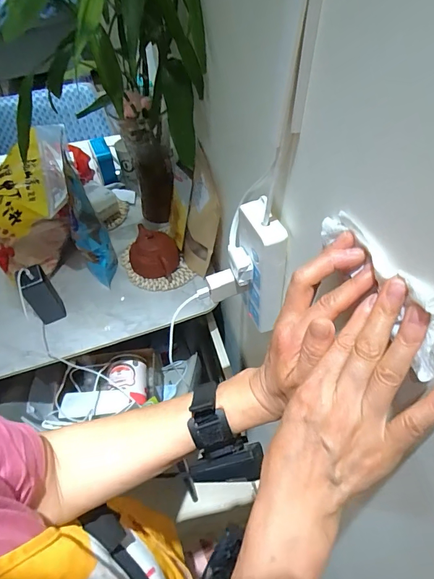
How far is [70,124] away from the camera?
1270 millimetres

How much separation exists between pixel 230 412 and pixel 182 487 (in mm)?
1063

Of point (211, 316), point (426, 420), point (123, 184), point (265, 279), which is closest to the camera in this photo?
point (426, 420)

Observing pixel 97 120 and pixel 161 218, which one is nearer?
pixel 161 218

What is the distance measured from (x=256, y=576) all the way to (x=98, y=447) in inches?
7.10

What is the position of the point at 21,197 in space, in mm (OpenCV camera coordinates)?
(-378, -178, 737)

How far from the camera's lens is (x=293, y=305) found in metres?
0.309

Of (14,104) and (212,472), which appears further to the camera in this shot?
(14,104)

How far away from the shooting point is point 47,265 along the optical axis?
85.2cm

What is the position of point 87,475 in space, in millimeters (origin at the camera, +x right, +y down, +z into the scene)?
(-116, 166, 341)

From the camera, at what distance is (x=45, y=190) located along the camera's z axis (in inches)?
29.14

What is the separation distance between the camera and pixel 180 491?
1247 mm

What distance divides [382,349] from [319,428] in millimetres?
68

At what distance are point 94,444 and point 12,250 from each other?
55.1 cm

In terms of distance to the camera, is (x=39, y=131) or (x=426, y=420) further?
(x=39, y=131)

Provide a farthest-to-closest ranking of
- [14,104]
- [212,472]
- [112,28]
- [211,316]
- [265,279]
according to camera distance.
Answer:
[14,104] > [211,316] > [112,28] > [265,279] > [212,472]

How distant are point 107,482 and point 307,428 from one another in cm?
19.5

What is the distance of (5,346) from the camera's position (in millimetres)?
786

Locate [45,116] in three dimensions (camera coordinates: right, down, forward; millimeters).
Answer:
(-556, -560, 1233)

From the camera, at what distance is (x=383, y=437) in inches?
9.79

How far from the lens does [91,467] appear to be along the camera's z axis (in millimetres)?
346

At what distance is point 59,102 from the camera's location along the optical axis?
3.983ft

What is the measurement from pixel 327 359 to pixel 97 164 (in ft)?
3.249
